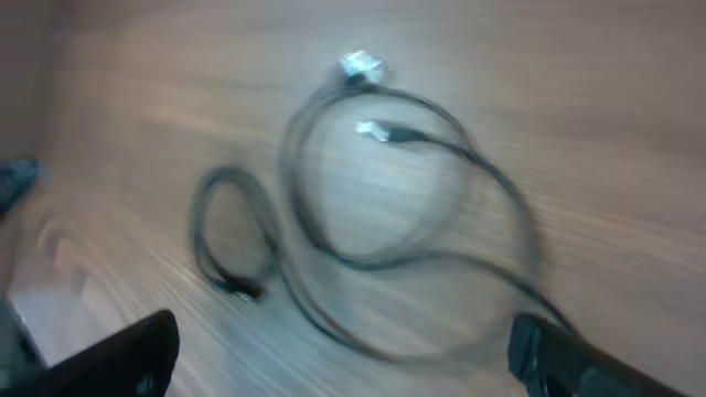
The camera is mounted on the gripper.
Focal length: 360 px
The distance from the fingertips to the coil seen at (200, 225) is 11.4 inches.
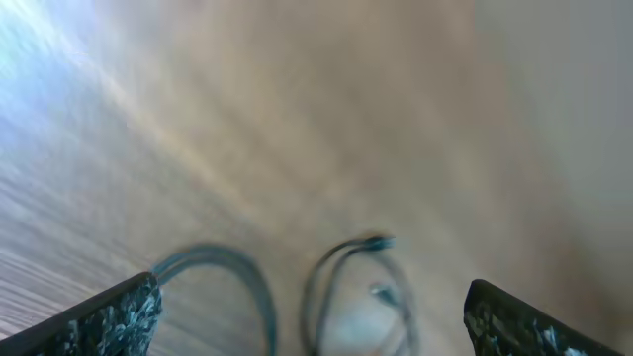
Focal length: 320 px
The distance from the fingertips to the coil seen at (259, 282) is 6.3 inches.
